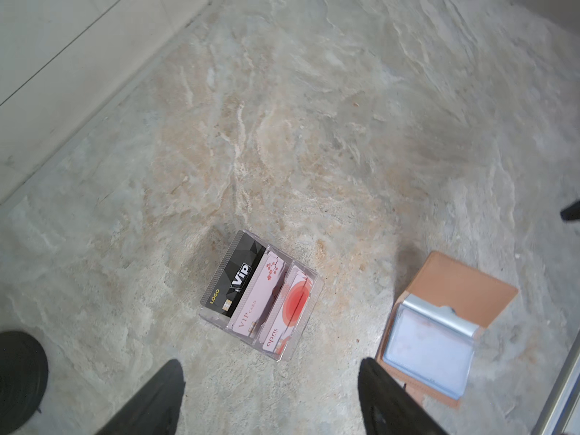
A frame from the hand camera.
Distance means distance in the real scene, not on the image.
Measure the spot at (144, 288) to the spot at (537, 92), straight line. Tell me briefly.

Close to 66.2 centimeters.

closer one? the spot at (348, 202) / the spot at (278, 290)
Tell me briefly.

The spot at (278, 290) is closest.

How far into the scene is the spot at (144, 288), counting from the camera? Tell me briefly.

29.8 centimeters.

ok so the spot at (263, 393) and the spot at (537, 92), which one is further away from the camera in this shot
Tell me briefly.

The spot at (537, 92), it's more distant.

which one closer to camera, the spot at (405, 384) or the spot at (461, 121)? Tell me briefly.

The spot at (405, 384) is closest.

From the spot at (263, 393), how far is the spot at (461, 121)? Tell me briefly.

Approximately 46.7 centimeters.

Give an estimate of the distance between the spot at (348, 202) and the spot at (278, 290). Tell me briefly.

Best guess: 15.8 centimeters.

